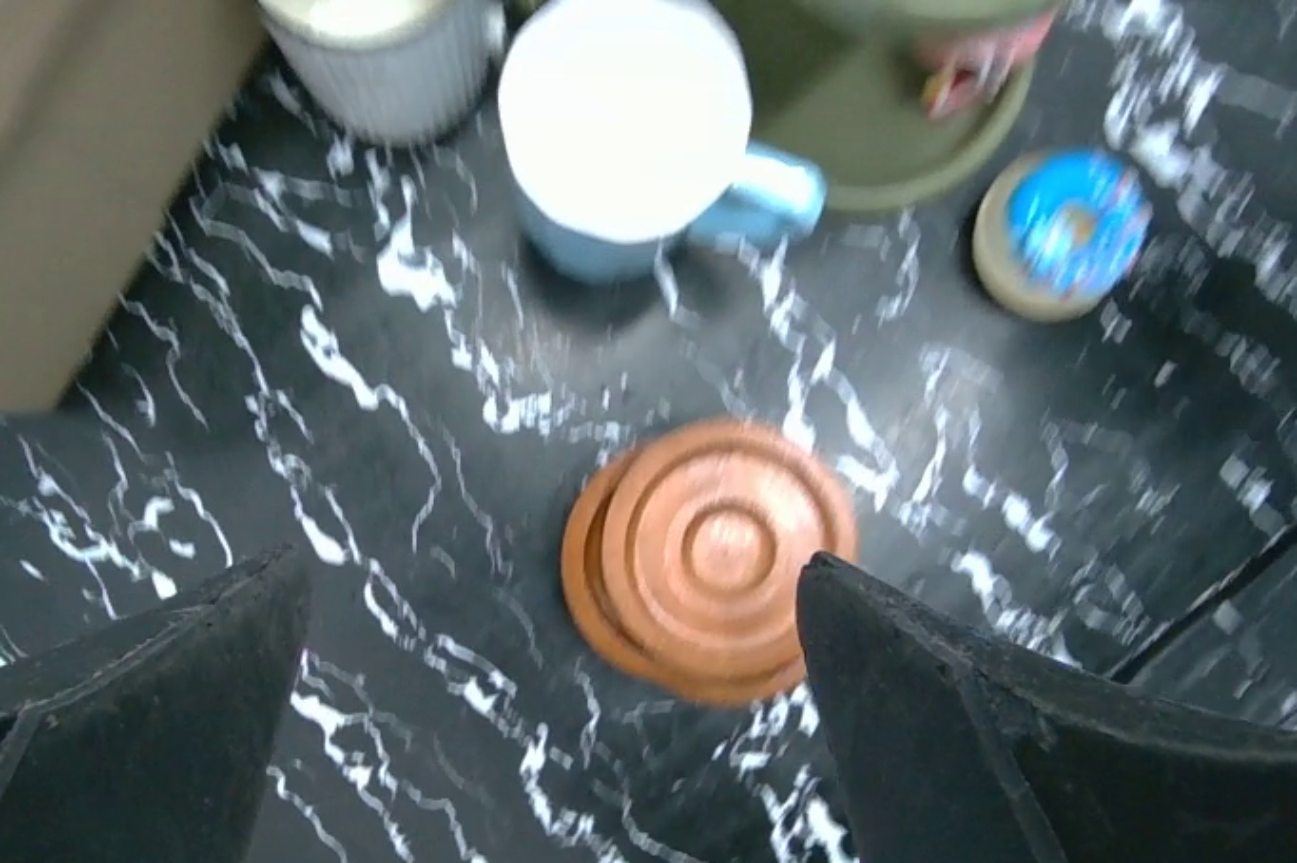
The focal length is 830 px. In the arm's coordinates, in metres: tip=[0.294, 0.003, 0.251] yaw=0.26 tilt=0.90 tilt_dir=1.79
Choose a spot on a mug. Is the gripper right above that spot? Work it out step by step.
Mug: at (641, 172)
Spot straight below the gripper: (532, 512)
Error right in the picture ≈ 0.033 m
Error up in the picture ≈ 0.116 m
Picture right, in the arm's axes = (cos(yaw), sin(yaw)) = (cos(0.26), sin(0.26)) = (0.966, 0.257)
Picture up, in the arm's axes = (-sin(yaw), cos(yaw)) = (-0.257, 0.966)
Move = error right × picture right + error up × picture up = 0.033 × (0.966, 0.257) + 0.116 × (-0.257, 0.966) = (0.002, 0.121) m
Target = tip + move = (0.294, 0.003) + (0.002, 0.121) = (0.296, 0.124) m
Distance to move = √(0.002² + 0.121²) = 0.121 m
Lined up (within 0.02 m)? 0.121 ≥ 0.02, so no
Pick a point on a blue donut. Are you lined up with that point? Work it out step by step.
Blue donut: at (1079, 210)
Spot straight below the gripper: (532, 512)
Error right in the picture ≈ 0.235 m
Error up in the picture ≈ 0.133 m
Picture right, in the arm's axes = (cos(yaw), sin(yaw)) = (cos(0.26), sin(0.26)) = (0.966, 0.257)
Picture up, in the arm's axes = (-sin(yaw), cos(yaw)) = (-0.257, 0.966)
Move = error right × picture right + error up × picture up = 0.235 × (0.966, 0.257) + 0.133 × (-0.257, 0.966) = (0.193, 0.189) m
Target = tip + move = (0.294, 0.003) + (0.193, 0.189) = (0.487, 0.192) m
Distance to move = √(0.193² + 0.189²) = 0.270 m
Lined up (within 0.02 m)? 0.270 ≥ 0.02, so no
